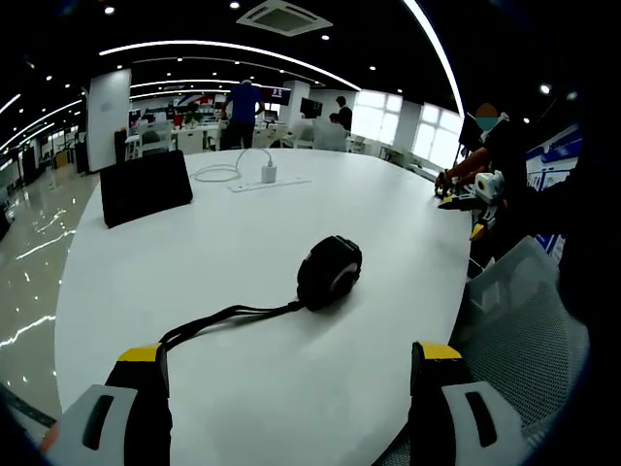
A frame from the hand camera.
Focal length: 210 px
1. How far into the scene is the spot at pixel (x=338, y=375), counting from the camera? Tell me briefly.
Looks like 18.9 cm.
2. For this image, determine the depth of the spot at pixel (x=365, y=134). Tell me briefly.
547.5 cm from the camera.
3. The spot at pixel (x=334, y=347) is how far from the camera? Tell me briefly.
That's 21.9 cm.
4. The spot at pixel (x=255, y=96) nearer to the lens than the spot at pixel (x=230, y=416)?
No
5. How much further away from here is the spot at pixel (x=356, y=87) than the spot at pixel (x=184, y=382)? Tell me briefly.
The spot at pixel (x=356, y=87) is 461.3 cm farther back.
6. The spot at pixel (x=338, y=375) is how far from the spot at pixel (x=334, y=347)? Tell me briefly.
3.7 cm or so.
